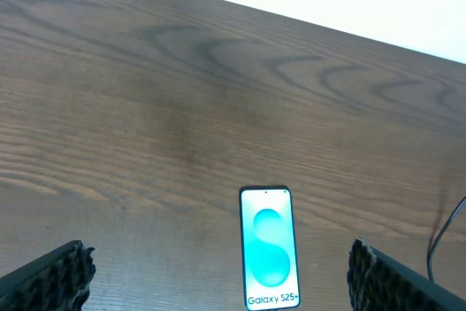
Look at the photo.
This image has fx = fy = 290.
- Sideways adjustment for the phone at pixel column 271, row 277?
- Right: 2.5 inches
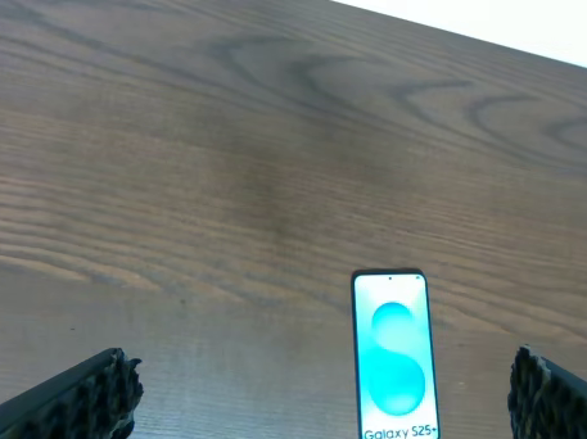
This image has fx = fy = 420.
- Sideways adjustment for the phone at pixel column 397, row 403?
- Right: 2.5 inches
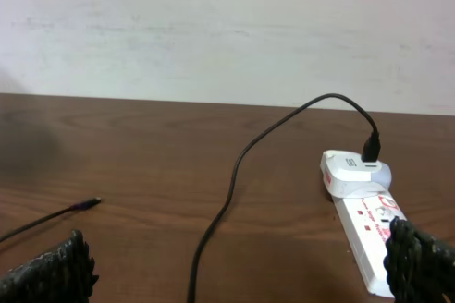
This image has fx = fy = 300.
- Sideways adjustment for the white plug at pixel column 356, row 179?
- Right: 5.3 inches
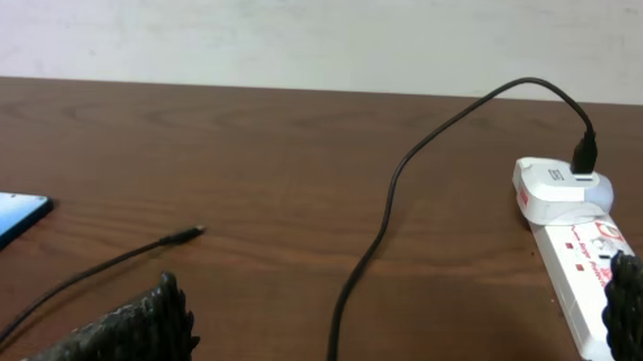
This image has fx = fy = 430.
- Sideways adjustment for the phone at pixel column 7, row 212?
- Left: 12.8 inches
